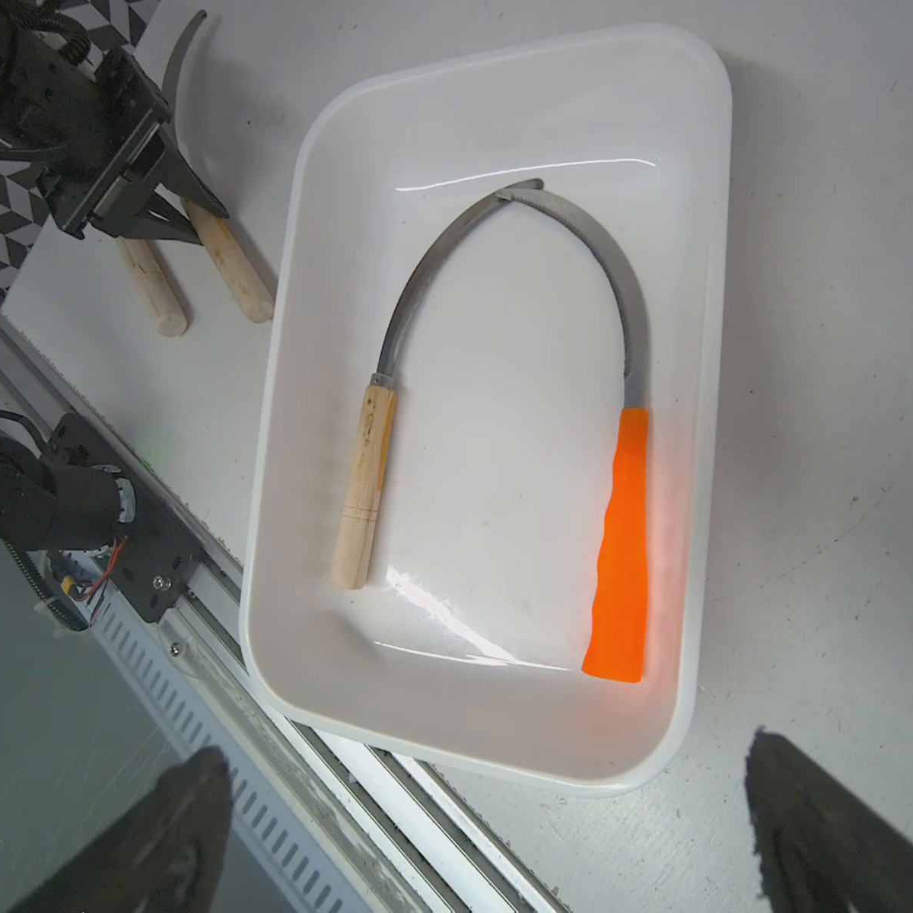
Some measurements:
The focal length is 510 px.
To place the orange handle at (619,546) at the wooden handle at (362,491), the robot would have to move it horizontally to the left in the image.
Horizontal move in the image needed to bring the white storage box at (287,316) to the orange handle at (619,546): right.
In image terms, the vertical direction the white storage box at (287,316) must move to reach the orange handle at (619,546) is down.
